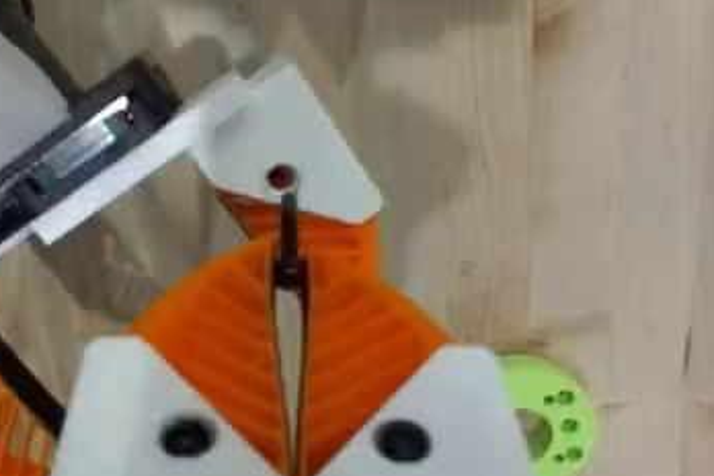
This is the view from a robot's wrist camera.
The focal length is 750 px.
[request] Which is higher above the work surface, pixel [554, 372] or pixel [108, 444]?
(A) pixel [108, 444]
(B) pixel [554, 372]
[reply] A
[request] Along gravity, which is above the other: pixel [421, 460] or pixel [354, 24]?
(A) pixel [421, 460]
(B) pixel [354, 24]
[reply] A
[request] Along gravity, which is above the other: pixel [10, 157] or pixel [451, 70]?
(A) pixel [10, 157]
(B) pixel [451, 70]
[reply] A
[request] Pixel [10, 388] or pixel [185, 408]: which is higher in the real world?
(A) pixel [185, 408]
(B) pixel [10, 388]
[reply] A
